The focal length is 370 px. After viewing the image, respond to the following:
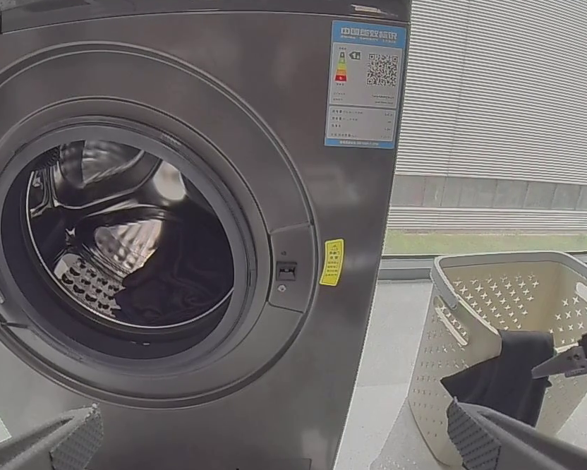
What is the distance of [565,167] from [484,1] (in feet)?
2.318

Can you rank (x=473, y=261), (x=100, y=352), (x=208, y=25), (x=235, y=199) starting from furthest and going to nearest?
(x=473, y=261) → (x=100, y=352) → (x=235, y=199) → (x=208, y=25)

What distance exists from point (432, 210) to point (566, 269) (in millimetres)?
579

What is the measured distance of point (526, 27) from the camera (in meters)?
0.998

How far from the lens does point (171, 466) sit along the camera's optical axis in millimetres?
536

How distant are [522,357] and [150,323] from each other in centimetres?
53.3

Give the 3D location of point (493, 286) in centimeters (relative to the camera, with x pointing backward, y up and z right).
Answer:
(-73.0, -11.1, 42.7)

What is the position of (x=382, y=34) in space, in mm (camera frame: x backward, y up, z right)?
(-286, 170, 78)

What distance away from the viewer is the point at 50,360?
43.6cm

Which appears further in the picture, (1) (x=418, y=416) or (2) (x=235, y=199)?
(1) (x=418, y=416)

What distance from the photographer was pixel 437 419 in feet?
2.078

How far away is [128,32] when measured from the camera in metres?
0.270

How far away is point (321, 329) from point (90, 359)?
30.5cm

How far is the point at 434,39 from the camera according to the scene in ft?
3.285

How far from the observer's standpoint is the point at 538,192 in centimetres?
126.8

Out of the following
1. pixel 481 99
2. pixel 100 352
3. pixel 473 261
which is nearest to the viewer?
pixel 100 352

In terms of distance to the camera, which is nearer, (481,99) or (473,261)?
(473,261)

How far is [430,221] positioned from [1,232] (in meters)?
1.234

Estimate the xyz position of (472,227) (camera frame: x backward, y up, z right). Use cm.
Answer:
(-129.9, 2.6, 66.6)

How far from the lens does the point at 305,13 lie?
274 mm

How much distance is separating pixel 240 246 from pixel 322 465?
1.402ft

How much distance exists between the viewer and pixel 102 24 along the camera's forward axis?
10.34 inches

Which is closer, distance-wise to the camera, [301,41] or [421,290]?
[301,41]
